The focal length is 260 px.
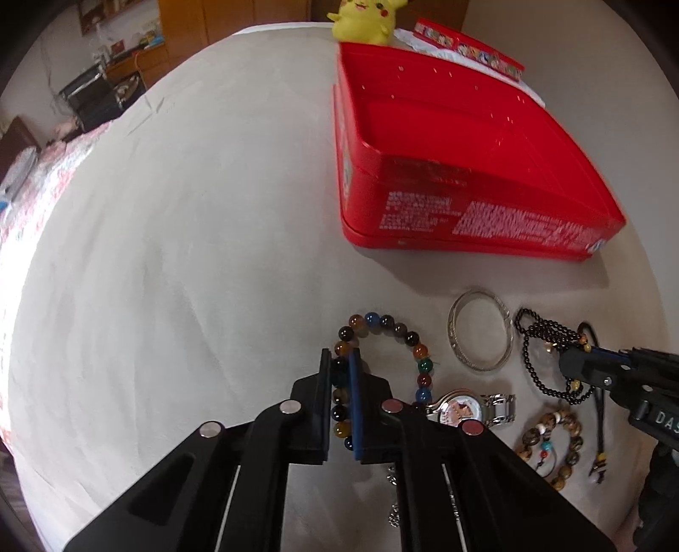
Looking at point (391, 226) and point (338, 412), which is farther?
point (391, 226)

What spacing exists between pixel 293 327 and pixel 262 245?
2.13 inches

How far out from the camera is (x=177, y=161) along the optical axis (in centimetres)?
17.8

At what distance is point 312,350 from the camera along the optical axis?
0.418 ft

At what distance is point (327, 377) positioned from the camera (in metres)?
0.094

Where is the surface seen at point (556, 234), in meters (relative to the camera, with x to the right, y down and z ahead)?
(0.156, -0.038, 0.134)

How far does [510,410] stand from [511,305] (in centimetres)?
6.9

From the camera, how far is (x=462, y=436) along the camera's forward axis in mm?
60

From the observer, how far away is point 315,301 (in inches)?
5.42

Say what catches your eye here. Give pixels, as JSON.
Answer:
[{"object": "multicolored bead bracelet", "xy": [384, 353]}]

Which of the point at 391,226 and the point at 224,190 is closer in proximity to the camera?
the point at 391,226

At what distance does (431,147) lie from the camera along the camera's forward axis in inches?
8.12

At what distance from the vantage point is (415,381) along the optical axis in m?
0.124

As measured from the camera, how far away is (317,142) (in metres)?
0.193

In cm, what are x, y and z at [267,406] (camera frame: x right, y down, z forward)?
(-3.4, 5.8, 11.4)

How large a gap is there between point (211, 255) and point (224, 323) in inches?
1.77

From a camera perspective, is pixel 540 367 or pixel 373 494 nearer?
pixel 373 494
